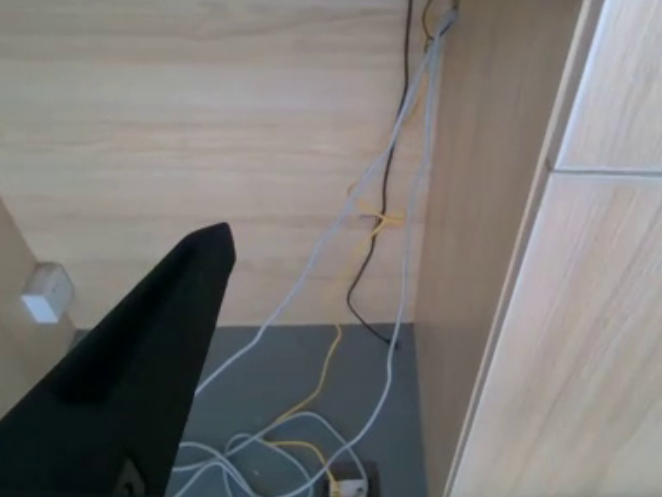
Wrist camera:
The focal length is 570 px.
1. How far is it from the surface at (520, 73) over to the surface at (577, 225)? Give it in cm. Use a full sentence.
Taking depth into account, the surface at (520, 73) and the surface at (577, 225) are 12.6 cm apart.
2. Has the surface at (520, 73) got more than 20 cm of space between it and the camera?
yes
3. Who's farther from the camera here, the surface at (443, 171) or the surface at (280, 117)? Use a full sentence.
When the surface at (443, 171) and the surface at (280, 117) are compared by camera distance, the farther is the surface at (280, 117).
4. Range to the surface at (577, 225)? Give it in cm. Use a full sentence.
The range from the camera to the surface at (577, 225) is 41.0 cm.
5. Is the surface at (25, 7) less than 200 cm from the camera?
yes
